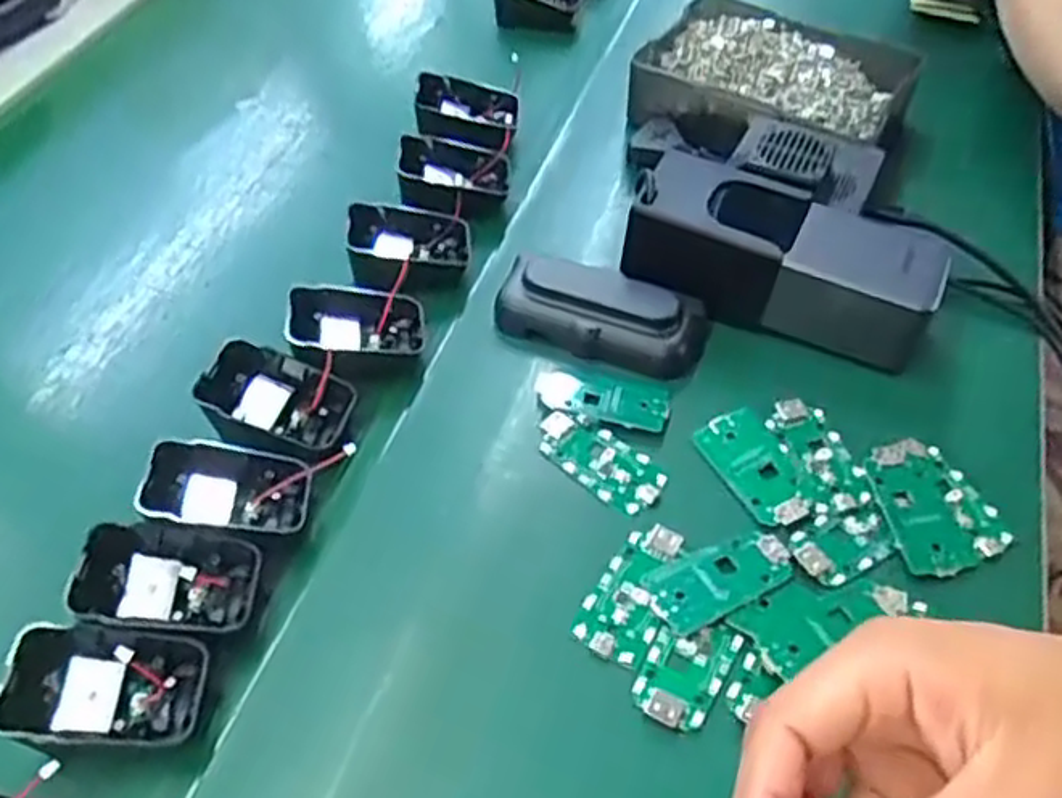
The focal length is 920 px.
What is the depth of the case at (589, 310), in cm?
48.1
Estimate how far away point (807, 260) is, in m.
0.45
